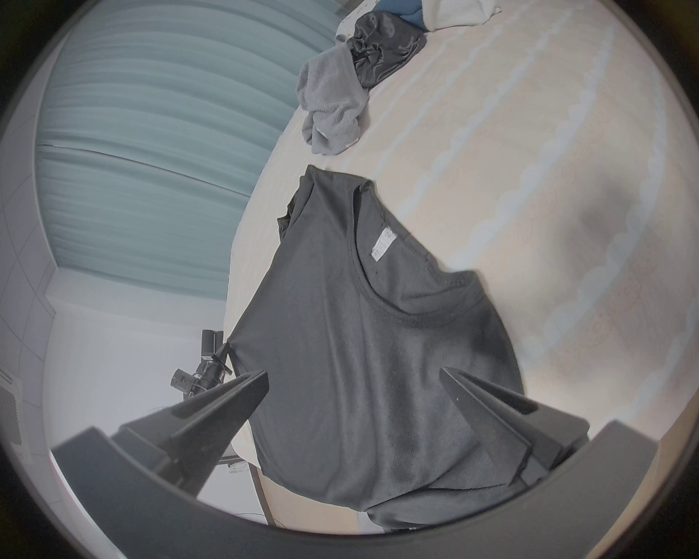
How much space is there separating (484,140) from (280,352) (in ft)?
1.317

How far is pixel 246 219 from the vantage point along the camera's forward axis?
1.007 m

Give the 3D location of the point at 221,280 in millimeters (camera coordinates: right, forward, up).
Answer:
(-1608, 2104, -11)

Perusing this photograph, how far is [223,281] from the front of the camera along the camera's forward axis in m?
2.128

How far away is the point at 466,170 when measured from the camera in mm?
130

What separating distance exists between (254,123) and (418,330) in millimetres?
1587

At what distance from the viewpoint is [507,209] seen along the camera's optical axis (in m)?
0.104

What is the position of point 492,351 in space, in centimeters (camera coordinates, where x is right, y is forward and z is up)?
(9.2, 9.8, -4.6)

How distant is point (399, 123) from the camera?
0.647 ft

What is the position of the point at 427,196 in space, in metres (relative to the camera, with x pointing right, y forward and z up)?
(0.073, 0.157, 0.076)

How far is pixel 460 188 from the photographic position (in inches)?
5.27

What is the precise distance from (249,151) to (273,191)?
96.1cm

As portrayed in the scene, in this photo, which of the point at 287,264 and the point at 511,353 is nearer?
the point at 511,353

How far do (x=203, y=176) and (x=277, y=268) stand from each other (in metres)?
1.473

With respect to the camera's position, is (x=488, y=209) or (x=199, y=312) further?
(x=199, y=312)

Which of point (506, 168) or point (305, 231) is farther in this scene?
point (305, 231)

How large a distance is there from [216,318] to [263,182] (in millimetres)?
2159

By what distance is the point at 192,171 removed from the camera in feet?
3.480

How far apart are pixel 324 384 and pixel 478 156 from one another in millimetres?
289

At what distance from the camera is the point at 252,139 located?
1.078 metres

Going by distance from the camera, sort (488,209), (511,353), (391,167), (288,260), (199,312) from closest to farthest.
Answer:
(511,353), (488,209), (391,167), (288,260), (199,312)

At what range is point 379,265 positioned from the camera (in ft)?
0.599

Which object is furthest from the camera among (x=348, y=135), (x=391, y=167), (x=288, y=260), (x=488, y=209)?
(x=288, y=260)
